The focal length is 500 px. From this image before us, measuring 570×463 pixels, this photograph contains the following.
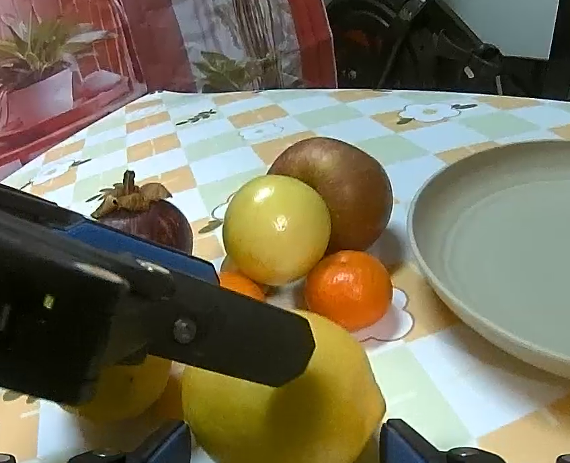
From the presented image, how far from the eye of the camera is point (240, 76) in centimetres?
114.5

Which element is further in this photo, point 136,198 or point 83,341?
point 136,198

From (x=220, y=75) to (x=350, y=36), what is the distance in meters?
0.40

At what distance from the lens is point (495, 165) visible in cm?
27.9

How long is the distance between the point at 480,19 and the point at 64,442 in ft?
4.65

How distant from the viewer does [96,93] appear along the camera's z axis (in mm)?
974

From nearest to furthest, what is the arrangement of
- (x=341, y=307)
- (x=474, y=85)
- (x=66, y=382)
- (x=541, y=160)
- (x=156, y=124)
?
(x=66, y=382) < (x=341, y=307) < (x=541, y=160) < (x=156, y=124) < (x=474, y=85)

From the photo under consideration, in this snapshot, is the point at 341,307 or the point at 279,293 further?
the point at 279,293

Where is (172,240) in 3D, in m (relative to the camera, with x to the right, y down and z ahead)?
(-0.056, 0.004, 0.247)

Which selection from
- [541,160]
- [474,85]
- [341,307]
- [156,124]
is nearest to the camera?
[341,307]

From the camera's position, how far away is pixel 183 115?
1.878 ft

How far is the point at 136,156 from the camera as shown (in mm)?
478

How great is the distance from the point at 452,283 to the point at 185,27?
0.99 metres

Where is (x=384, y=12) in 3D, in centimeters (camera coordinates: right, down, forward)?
(24.3, -55.0, 115.1)

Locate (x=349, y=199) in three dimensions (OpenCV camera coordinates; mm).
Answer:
(29, -15, 228)

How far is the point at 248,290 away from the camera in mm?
204

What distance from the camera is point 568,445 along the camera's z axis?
0.14 meters

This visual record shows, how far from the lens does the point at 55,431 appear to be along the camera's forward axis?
0.19m

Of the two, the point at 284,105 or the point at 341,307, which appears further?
the point at 284,105

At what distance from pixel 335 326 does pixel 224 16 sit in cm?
108.2

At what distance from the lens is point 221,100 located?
23.33 inches

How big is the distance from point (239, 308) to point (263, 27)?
114.3cm

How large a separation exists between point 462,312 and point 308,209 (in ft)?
0.24
